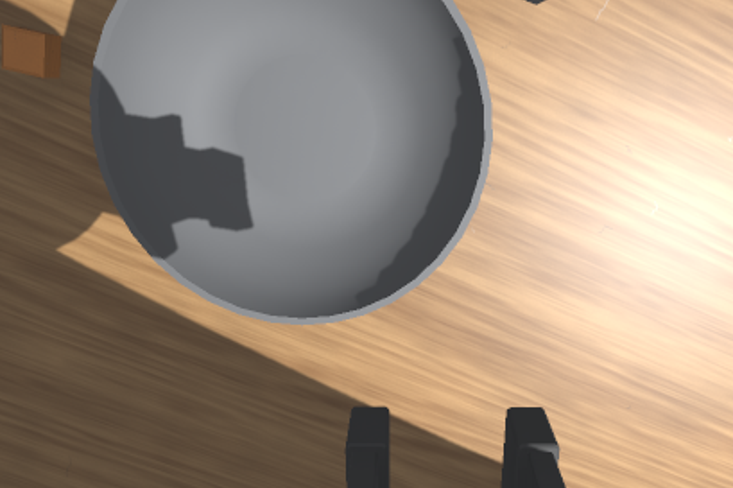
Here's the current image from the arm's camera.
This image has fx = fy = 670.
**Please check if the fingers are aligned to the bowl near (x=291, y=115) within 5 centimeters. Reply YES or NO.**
NO

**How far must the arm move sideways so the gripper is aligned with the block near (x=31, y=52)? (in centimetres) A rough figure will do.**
15 centimeters to the left

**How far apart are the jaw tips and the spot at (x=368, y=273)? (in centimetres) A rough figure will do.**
14 centimeters

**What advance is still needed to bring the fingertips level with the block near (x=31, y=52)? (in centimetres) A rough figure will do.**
15 centimeters

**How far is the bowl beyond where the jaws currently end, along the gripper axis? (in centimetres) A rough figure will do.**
16 centimeters

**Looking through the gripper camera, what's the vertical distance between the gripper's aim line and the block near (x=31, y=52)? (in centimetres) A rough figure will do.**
8 centimeters up

